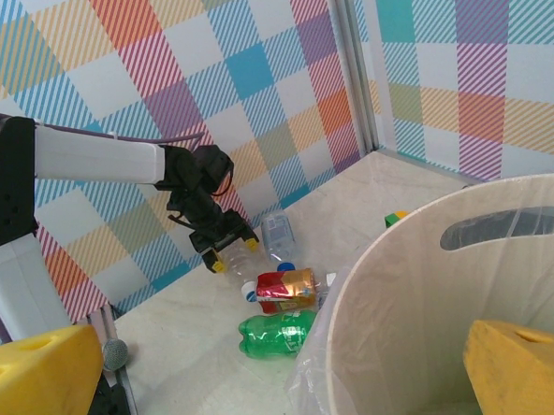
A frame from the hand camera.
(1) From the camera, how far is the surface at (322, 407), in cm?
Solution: about 17.3 cm
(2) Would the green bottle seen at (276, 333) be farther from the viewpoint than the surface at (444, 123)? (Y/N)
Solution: N
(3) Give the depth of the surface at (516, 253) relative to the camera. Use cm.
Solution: about 28.8 cm
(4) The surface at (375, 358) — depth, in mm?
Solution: about 270 mm
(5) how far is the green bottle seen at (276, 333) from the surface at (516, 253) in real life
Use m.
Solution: about 0.328 m
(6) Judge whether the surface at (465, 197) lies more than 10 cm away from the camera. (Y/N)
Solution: Y
